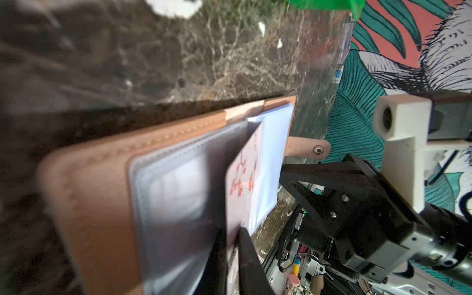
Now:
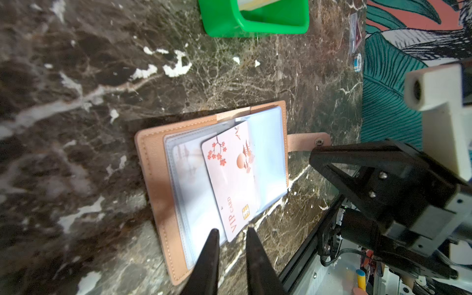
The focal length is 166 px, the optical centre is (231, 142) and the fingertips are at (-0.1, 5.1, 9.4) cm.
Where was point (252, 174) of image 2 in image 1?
[254, 193]
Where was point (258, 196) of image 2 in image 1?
[254, 216]
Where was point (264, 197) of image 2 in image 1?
[257, 216]
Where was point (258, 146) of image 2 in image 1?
[265, 155]
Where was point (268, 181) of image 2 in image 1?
[264, 198]
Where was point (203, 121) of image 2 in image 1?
[207, 122]
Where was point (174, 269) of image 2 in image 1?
out of view
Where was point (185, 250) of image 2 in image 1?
out of view
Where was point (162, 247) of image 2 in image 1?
out of view
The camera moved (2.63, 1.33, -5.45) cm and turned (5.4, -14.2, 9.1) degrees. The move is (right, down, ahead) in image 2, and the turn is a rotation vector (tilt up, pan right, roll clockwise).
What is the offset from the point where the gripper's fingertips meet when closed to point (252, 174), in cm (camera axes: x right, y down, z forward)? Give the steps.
Match in image 1: (254, 193)
Lens distortion: small
Without the rotation = (254, 193) rotated by (-5.4, 14.2, -9.1) degrees = (310, 207)
Parallax in x = 310 - 252 = 58 px
Pixels from centre = 310 - 231 = 79 px
Depth = (focal length * move right - pixels from centre * move ahead) / parallax = (166 * 2.63 - 79 * (-5.45)) / 58 = (436.58 - (-430.55)) / 58 = 867.13 / 58 = 15.0 cm
Right of the camera ~ 1.9 cm
Down from the camera ~ 2.7 cm
From the fingertips = (right, down, depth) - fingertips = (1.9, 2.7, 15.0) - (-0.1, 5.1, 9.4) = (2.0, -2.4, 5.6) cm
Between the fingers? no
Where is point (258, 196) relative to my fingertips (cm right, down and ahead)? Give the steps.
Match in image 1: (254, 216)
Lens distortion: small
Without the rotation = (254, 216) rotated by (-5.4, 14.2, -9.1) degrees = (315, 234)
Parallax in x = 315 - 258 = 57 px
Pixels from centre = 315 - 231 = 84 px
Depth = (focal length * move right - pixels from centre * move ahead) / parallax = (166 * 2.63 - 84 * (-5.45)) / 57 = (436.58 - (-457.8)) / 57 = 894.38 / 57 = 15.7 cm
Right of the camera ~ 2.6 cm
Down from the camera ~ 4.8 cm
From the fingertips = (right, down, depth) - fingertips = (2.6, 4.8, 15.7) - (-0.1, 5.1, 9.4) = (2.7, -0.3, 6.3) cm
Between the fingers? no
